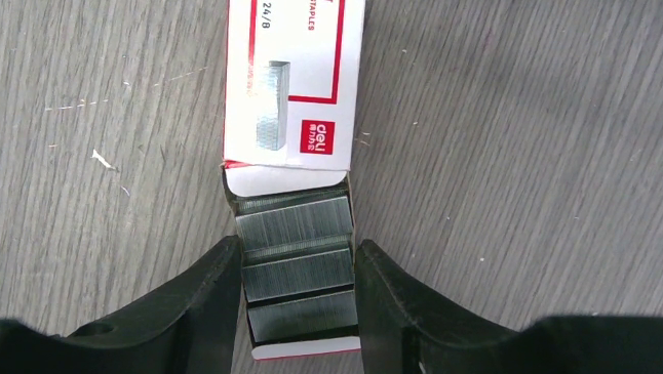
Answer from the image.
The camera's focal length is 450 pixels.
Operator: Which lies at the greater depth: point (27,187) or point (648,156)?
[a] point (648,156)
[b] point (27,187)
Robot: [a]
Operator: camera to point (142,80) distance pls
[a] 28 centimeters
[b] 14 centimeters
Robot: [b]
Operator: Checking: how far is point (168,136) from my camera right now?
[a] 8 centimeters
[b] 4 centimeters
[c] 14 centimeters
[d] 2 centimeters
Robot: [c]
Operator: How far does the camera sit from point (232,279)?
[a] 24 centimeters
[b] 12 centimeters
Robot: [b]
Operator: how far away is point (147,217) from the camera in this shot
[a] 14 centimeters
[b] 7 centimeters
Robot: [a]
Operator: Along the viewing direction, how far away is point (500,248)?
[a] 3 centimeters
[b] 9 centimeters
[c] 16 centimeters
[d] 5 centimeters
Robot: [c]
Operator: need distance point (27,187) to point (147,217)
[a] 2 centimeters
[b] 7 centimeters
[c] 4 centimeters
Robot: [c]
Operator: For the log: distance between point (168,136) and point (648,156)?
[a] 17 centimeters
[b] 8 centimeters
Robot: [a]
